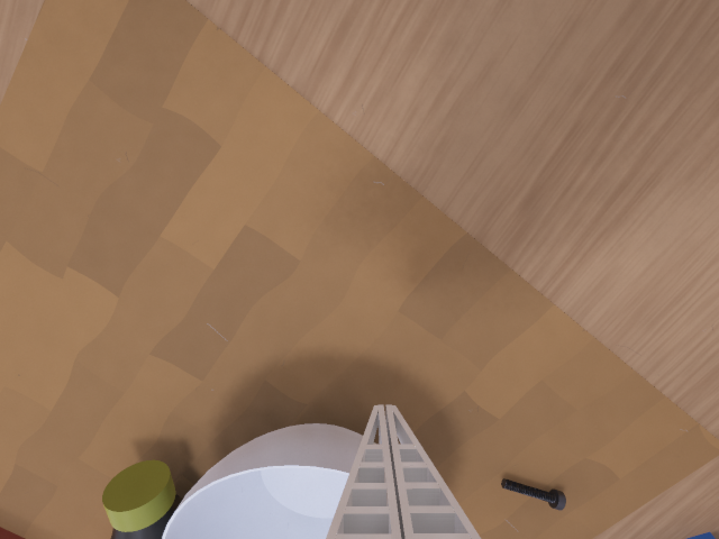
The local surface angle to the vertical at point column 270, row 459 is 6 degrees.
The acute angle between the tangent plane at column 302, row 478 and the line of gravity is 90 degrees.
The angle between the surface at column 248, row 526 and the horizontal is 53 degrees.
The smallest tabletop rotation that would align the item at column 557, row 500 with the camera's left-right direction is 19 degrees.
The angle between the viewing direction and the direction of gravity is 22 degrees.
